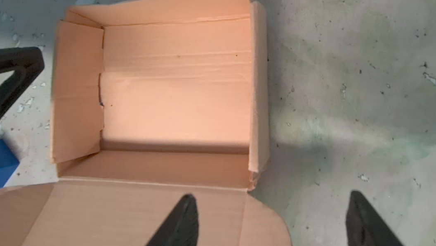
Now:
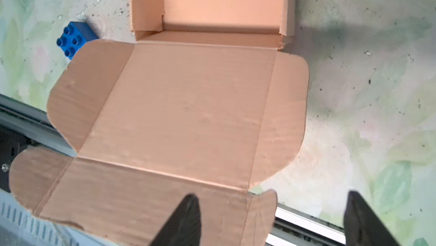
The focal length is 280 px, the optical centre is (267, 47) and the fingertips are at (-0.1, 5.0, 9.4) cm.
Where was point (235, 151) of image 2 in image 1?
out of view
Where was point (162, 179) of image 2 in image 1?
out of view
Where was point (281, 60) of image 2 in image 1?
[251, 213]
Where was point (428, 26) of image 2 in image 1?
[433, 141]
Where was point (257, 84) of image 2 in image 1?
out of view
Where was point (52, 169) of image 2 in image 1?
out of view
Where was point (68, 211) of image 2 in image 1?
out of view
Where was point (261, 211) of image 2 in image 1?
out of view
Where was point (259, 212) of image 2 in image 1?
out of view
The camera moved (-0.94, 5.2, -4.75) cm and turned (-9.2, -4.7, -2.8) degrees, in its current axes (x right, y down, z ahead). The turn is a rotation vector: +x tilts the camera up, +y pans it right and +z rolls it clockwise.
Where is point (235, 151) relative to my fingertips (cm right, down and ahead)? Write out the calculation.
Match in image 1: out of view, so can't triangulate
Depth by eye ≈ 18.6 cm
Right of the camera ≈ -2.2 cm
Down from the camera ≈ 6.4 cm
From the fingertips = (right, down, depth) - fingertips = (-2.2, 6.4, 18.6) - (-0.1, 5.0, 9.4) = (-2.1, 1.4, 9.2) cm
Between the fingers? no
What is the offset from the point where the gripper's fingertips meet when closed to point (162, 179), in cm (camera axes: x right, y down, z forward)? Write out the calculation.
Match in image 1: out of view, so can't triangulate
Depth by eye ≈ 18.6 cm
Right of the camera ≈ -7.0 cm
Down from the camera ≈ 8.2 cm
From the fingertips = (right, down, depth) - fingertips = (-7.0, 8.2, 18.6) - (-0.1, 5.0, 9.4) = (-6.9, 3.2, 9.2) cm
Between the fingers? no
